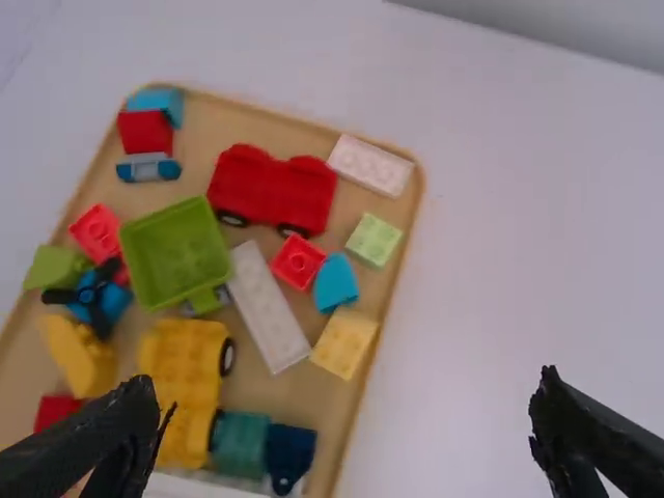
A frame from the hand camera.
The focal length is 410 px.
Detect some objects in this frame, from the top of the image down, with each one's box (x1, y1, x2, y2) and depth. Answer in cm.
- wooden tray: [0, 88, 424, 498], 29.2 cm
- teal toy block: [126, 88, 184, 129], 32.9 cm
- red toy block: [117, 110, 173, 157], 32.3 cm
- white toy block: [328, 135, 414, 198], 32.5 cm
- red toy car: [208, 144, 337, 238], 30.8 cm
- green toy bin: [119, 196, 232, 314], 29.3 cm
- red toy block: [68, 203, 129, 285], 31.7 cm
- teal toy block: [345, 213, 403, 269], 30.2 cm
- red toy block: [271, 234, 326, 292], 29.6 cm
- white toy block: [227, 241, 311, 375], 29.4 cm
- light green toy block: [23, 245, 92, 290], 28.7 cm
- blue toy block: [313, 253, 359, 313], 28.1 cm
- black toy propeller: [42, 256, 121, 341], 28.6 cm
- blue toy block: [66, 271, 133, 324], 29.4 cm
- yellow toy block: [309, 308, 379, 381], 28.0 cm
- yellow toy block: [40, 314, 117, 398], 27.0 cm
- yellow toy vehicle: [139, 319, 236, 469], 27.7 cm
- teal toy block: [211, 412, 271, 480], 26.5 cm
- blue toy block: [266, 424, 317, 496], 25.1 cm

